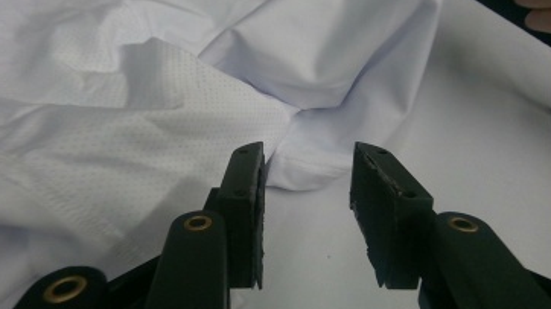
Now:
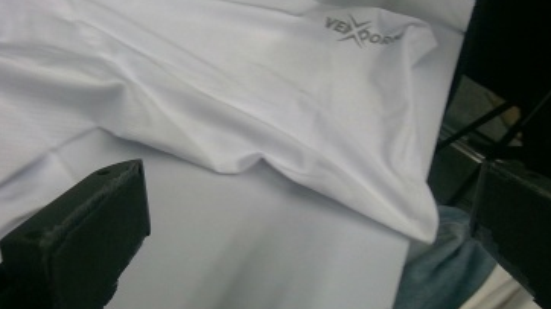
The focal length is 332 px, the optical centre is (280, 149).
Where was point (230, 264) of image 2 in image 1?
out of view
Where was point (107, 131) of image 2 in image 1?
hidden
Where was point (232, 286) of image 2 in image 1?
out of view
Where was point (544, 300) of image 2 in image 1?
on the gripper
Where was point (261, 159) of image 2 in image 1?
hidden
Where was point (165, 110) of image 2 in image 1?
[301, 192]
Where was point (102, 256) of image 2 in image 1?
on the gripper
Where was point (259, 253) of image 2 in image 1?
out of view
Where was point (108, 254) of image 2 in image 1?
on the gripper
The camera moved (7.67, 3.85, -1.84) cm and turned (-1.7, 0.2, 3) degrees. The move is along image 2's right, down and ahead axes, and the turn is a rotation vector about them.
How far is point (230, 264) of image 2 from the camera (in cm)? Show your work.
In image 1: out of view, so can't triangulate
Depth by eye ≈ 15.4 cm
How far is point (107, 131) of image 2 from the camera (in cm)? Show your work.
In image 1: hidden, so can't triangulate
Depth by eye ≈ 17.0 cm
